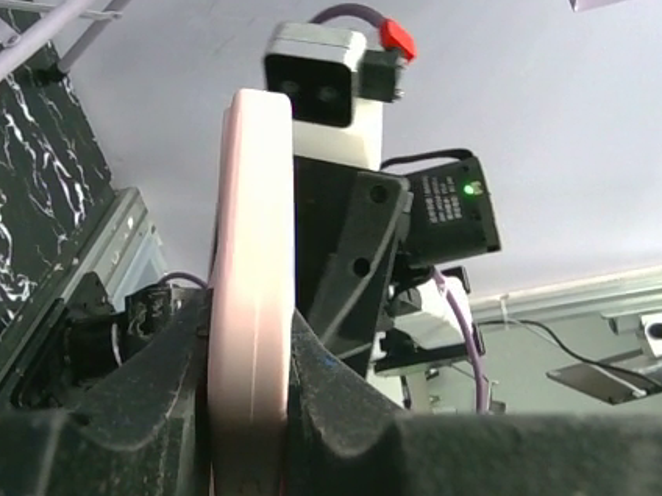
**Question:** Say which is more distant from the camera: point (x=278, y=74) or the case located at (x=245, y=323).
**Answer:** point (x=278, y=74)

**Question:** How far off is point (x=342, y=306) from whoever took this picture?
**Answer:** 24.7 cm

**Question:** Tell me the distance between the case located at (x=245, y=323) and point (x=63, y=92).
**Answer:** 67.8 cm

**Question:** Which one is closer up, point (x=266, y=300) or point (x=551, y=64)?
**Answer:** point (x=266, y=300)

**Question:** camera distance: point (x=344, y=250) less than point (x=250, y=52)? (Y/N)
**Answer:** Y

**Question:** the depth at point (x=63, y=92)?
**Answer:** 66.9 cm

